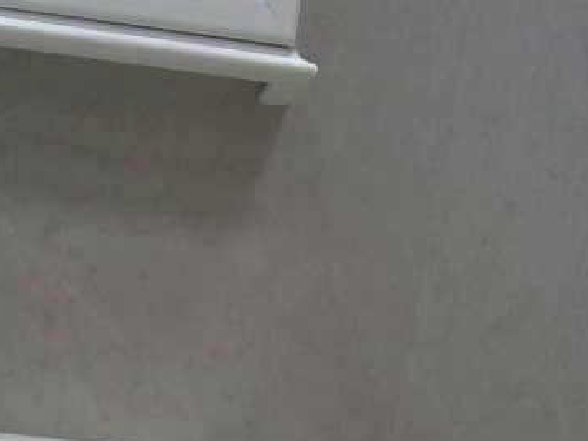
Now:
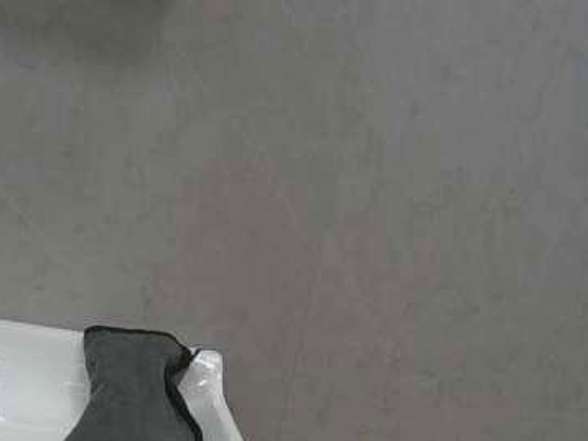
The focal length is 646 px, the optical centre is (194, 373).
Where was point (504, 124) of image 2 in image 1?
[570, 247]
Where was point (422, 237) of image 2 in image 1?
[498, 352]
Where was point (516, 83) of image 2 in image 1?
[578, 210]
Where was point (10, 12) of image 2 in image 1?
[126, 191]
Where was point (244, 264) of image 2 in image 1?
[334, 386]
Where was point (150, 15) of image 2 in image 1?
[244, 183]
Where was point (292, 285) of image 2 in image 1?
[378, 402]
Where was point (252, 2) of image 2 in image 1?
[332, 164]
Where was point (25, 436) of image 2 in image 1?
out of view
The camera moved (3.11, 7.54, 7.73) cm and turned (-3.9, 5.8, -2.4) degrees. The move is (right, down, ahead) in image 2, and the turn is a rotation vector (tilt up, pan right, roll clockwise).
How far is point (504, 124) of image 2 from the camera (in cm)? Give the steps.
In image 1: (570, 247)
Lens distortion: small
With the camera's turn undone = (570, 247) rotated by (3.9, -5.8, 2.4) degrees = (497, 223)
Parallax in y = 223 - 124 = 99 px
Pixels from centre = 223 - 373 = -150 px
Depth = (focal length * move down - pixels from centre * move ahead) / parallax = (646 * 7.54 - (-150) * 7.73) / 99 = (4870.84 - (-1159.5)) / 99 = 6030.34 / 99 = 60.9 cm
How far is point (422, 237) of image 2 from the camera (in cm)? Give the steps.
In image 1: (498, 352)
Lens distortion: small
With the camera's turn undone = (498, 352) rotated by (3.9, -5.8, 2.4) degrees = (424, 321)
Parallax in y = 321 - 237 = 84 px
Pixels from centre = 321 - 373 = -52 px
Depth = (focal length * move down - pixels from centre * move ahead) / parallax = (646 * 7.54 - (-52) * 7.73) / 84 = (4870.84 - (-401.96)) / 84 = 5272.8 / 84 = 62.8 cm
